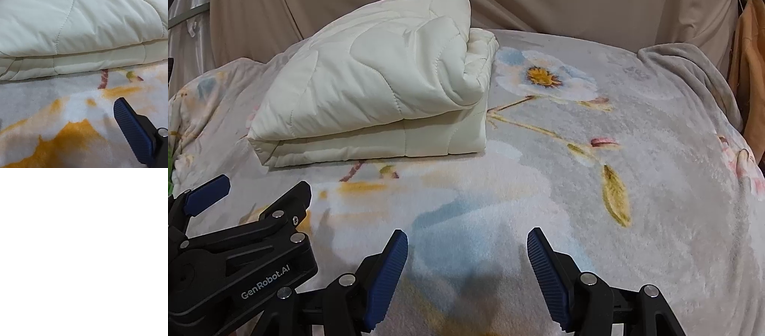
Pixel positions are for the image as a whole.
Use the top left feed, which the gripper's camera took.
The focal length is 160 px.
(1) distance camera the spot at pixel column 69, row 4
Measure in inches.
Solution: About 5.2 inches.
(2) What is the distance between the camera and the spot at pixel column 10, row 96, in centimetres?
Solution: 16.5 centimetres from the camera.
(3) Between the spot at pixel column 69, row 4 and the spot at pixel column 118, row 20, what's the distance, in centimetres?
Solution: Somewhere around 4.8 centimetres.
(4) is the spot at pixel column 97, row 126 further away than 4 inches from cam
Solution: Yes.
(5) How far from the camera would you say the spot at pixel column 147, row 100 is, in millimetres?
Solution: 167 millimetres from the camera.
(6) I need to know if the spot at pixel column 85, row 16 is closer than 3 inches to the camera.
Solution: No.
